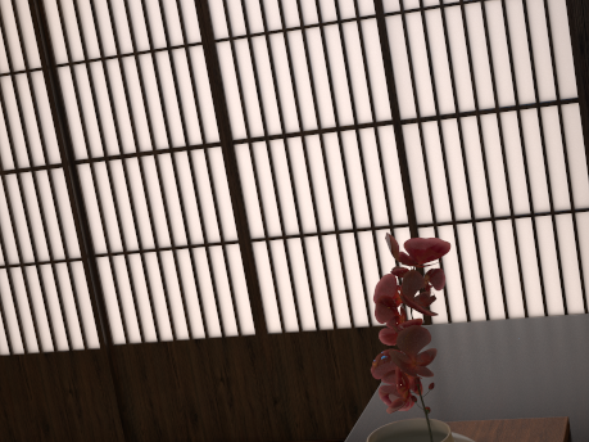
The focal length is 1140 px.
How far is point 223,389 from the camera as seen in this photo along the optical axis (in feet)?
14.8

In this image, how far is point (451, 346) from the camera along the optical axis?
2.26m

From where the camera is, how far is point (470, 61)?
12.7 ft

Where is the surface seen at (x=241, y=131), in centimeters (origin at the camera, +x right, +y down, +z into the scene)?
(-29, -50, 638)

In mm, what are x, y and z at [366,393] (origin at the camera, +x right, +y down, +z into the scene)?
(273, 652, 4322)

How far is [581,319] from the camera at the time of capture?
7.48 ft

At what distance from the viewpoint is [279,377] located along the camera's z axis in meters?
4.42

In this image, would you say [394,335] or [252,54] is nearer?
[394,335]

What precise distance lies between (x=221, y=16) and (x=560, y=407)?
4.76 meters

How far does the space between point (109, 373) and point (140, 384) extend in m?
0.13

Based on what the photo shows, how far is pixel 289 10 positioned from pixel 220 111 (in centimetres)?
206

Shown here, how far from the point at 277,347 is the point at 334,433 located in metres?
0.40

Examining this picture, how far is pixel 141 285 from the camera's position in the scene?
22.5 feet

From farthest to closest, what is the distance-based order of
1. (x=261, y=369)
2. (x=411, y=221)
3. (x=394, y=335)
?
1. (x=261, y=369)
2. (x=411, y=221)
3. (x=394, y=335)

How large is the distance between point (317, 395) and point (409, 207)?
851 millimetres

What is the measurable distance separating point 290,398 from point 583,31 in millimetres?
1781

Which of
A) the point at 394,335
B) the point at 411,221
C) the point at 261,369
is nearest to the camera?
the point at 394,335

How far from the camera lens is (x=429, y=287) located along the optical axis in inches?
60.7

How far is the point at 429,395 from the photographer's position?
203cm

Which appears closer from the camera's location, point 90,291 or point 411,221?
point 411,221

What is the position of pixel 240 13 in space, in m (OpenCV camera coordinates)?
(-0.30, -1.15, 6.27)

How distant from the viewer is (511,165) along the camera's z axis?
5660 millimetres
